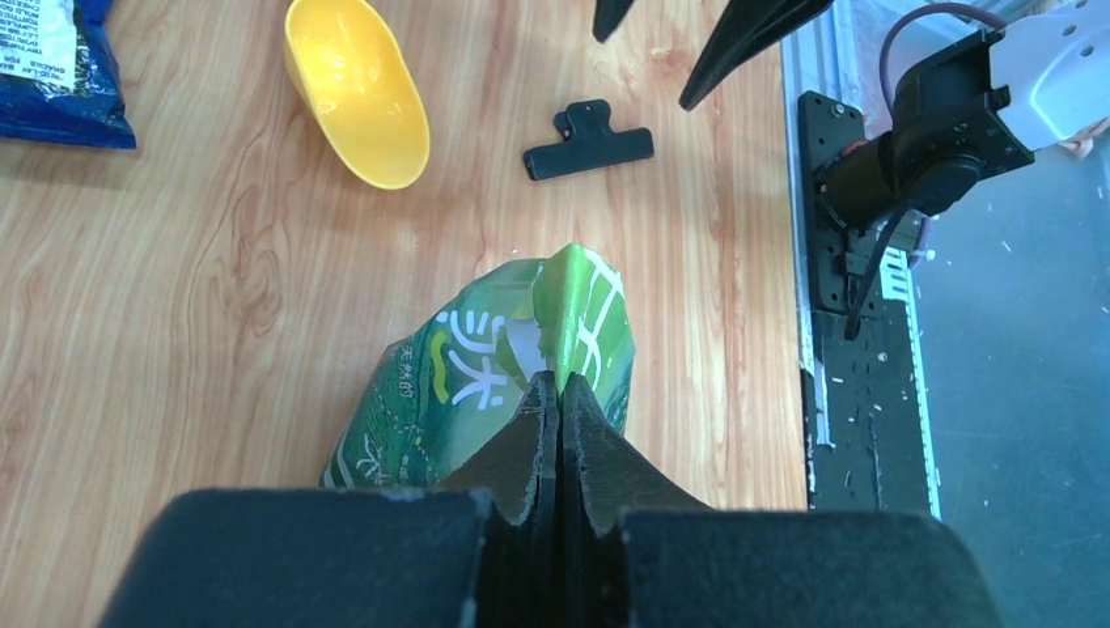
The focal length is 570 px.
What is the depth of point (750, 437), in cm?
39.1
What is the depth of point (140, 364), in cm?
26.4
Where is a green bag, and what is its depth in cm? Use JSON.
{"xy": [537, 319], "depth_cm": 15.4}
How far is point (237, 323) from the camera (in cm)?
28.4
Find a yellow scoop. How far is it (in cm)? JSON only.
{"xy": [344, 64], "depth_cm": 31.9}
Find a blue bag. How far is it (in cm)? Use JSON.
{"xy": [59, 71], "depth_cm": 23.3}
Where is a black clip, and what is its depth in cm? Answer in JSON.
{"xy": [590, 149], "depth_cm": 38.7}
